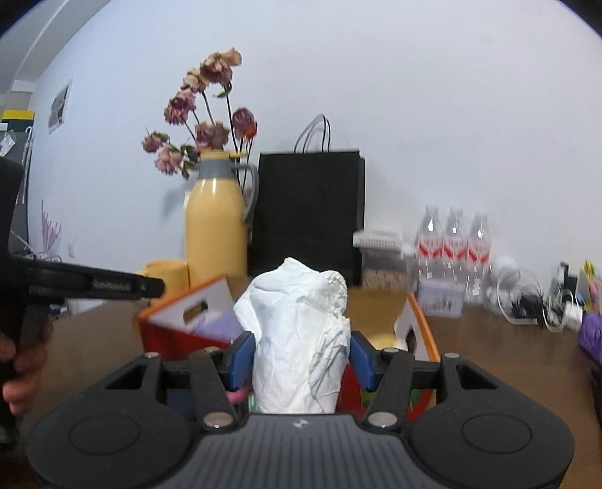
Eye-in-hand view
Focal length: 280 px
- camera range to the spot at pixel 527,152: 0.489 metres
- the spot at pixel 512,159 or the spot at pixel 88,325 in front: the spot at pixel 88,325
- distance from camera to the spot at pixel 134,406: 0.054 metres
